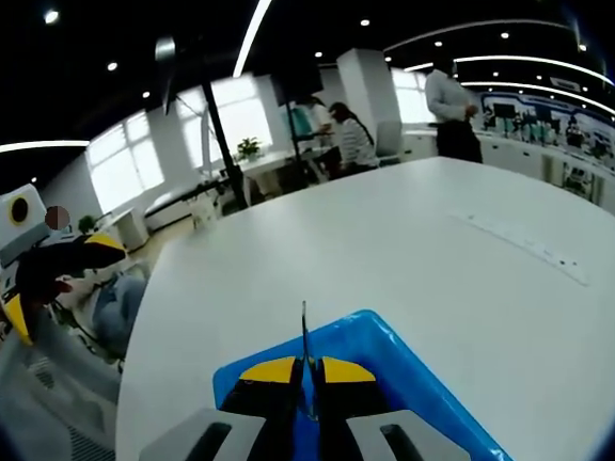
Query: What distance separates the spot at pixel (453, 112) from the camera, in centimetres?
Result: Approx. 114.5 centimetres
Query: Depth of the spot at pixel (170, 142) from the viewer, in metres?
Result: Approx. 3.370 metres
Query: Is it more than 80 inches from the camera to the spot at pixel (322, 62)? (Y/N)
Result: Y
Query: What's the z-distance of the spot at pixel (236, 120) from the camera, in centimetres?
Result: Approx. 369.5 centimetres
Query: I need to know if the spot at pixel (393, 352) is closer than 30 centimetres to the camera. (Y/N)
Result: Y
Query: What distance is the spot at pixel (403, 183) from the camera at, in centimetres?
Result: Approx. 59.1 centimetres
